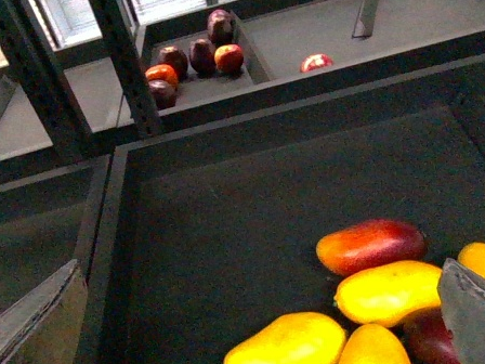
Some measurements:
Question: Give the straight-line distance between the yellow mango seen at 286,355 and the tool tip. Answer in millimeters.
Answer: 355 millimeters

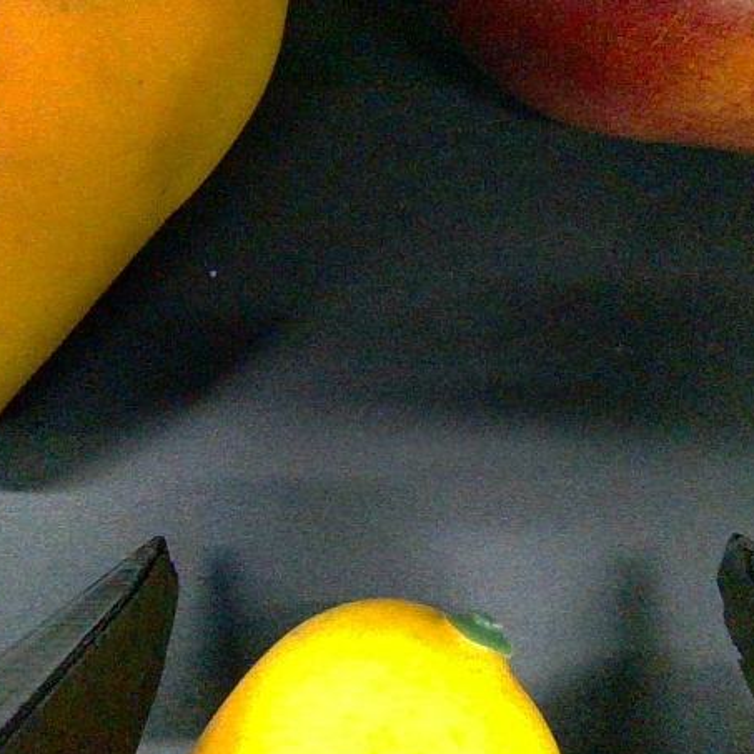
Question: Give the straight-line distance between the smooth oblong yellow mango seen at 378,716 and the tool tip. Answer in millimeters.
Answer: 28 millimeters

